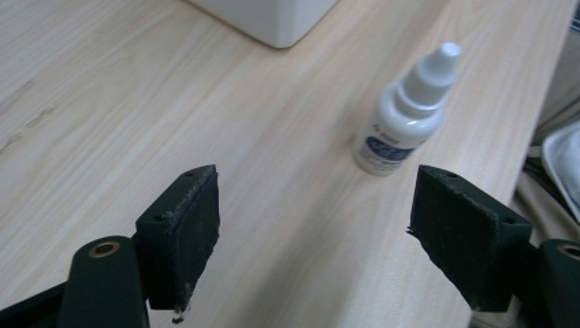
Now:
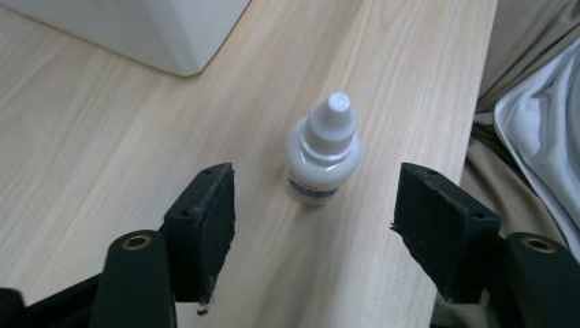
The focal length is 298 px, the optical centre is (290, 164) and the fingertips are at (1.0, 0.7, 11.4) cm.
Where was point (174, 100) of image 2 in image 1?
[263, 66]
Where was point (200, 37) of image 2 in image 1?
[303, 11]
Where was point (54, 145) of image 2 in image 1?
[155, 84]
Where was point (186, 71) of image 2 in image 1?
[280, 42]
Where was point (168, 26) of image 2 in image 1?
out of view
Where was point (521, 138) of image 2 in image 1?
[570, 173]
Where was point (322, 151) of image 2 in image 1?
[418, 100]
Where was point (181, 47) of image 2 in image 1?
[287, 15]
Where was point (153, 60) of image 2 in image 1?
[255, 28]
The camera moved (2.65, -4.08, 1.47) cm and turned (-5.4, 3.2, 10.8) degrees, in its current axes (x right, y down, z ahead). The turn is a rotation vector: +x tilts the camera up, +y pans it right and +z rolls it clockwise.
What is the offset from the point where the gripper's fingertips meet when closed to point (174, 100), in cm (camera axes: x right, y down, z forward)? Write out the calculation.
Match in image 1: (263, 66)
Lens distortion: small
With the camera's turn undone = (263, 66) rotated by (5.4, -3.2, -10.8) degrees = (223, 42)
Shift in y = 42 - 100 = -58 px
Pixels from centre = 42 - 164 = -122 px
Depth = (focal length × move down - pixels from centre × move ahead) / shift = (298 × (-4.08) - (-122) × 1.47) / (-58) = (-1215.84 - (-179.34)) / (-58) = -1036.5 / (-58) = 17.9 cm
Right of the camera = (x - centre x) × depth / focal length = (174 - 290) × 17.9 / 298 = -7.0 cm
Down from the camera = (y - centre y) × depth / focal length = (100 - 164) × 17.9 / 298 = -3.8 cm
From the fingertips = (right, down, depth) - fingertips = (-7.0, -3.8, 17.9) - (1.0, 0.7, 11.4) = (-8.0, -4.5, 6.5) cm
Between the fingers? no
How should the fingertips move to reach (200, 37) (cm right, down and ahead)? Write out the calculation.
Match in image 1: (303, 11)
Lens distortion: small
With the camera's turn undone = (303, 11) rotated by (5.4, -3.2, -10.8) degrees = (253, -25)
Shift in y = -25 - 37 = -62 px
Pixels from centre = -25 - 164 = -189 px
Depth = (focal length × move down - pixels from centre × move ahead) / shift = (298 × (-4.08) - (-189) × 1.47) / (-62) = (-1215.84 - (-277.83)) / (-62) = -938.01 / (-62) = 15.1 cm
Right of the camera = (x - centre x) × depth / focal length = (200 - 290) × 15.1 / 298 = -4.6 cm
Down from the camera = (y - centre y) × depth / focal length = (37 - 164) × 15.1 / 298 = -6.4 cm
From the fingertips = (right, down, depth) - fingertips = (-4.6, -6.4, 15.1) - (1.0, 0.7, 11.4) = (-5.6, -7.1, 3.7) cm
Between the fingers? no
